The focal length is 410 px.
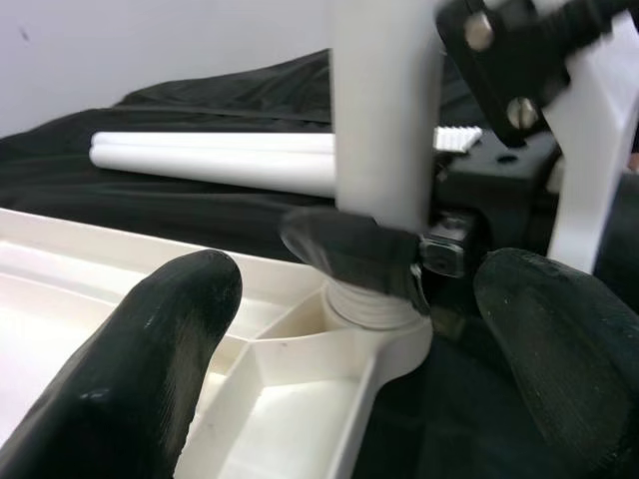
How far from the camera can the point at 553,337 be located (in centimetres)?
7.1

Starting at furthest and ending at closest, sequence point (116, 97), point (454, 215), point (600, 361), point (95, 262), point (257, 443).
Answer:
point (116, 97) → point (95, 262) → point (257, 443) → point (454, 215) → point (600, 361)

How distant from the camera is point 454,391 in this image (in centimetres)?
19.7

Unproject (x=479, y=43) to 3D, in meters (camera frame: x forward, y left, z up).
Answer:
(0.090, -0.035, 0.044)

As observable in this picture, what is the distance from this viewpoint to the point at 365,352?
0.18 m

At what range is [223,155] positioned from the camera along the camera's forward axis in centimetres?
35.4

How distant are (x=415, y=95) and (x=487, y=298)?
0.199ft

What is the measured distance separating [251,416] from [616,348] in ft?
0.54

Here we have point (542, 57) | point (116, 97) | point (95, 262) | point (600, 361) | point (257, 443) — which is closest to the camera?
point (600, 361)

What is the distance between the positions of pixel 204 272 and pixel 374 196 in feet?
0.21

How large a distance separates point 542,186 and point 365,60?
0.06 meters

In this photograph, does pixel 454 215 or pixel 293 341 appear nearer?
pixel 454 215

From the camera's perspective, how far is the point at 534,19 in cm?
8.1

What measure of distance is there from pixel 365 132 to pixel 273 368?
12.6 centimetres

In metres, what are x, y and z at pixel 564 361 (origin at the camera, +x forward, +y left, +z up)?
(0.068, -0.041, -0.021)

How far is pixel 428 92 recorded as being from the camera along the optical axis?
0.12 metres

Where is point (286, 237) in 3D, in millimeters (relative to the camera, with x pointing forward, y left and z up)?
(156, 15, 1)

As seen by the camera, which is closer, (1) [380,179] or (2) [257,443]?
(1) [380,179]

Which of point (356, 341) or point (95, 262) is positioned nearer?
point (356, 341)

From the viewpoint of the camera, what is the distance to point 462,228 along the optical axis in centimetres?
11.7

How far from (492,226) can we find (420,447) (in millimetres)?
115

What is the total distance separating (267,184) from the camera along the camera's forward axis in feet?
1.14

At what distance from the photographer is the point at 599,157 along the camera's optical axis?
9.2 cm
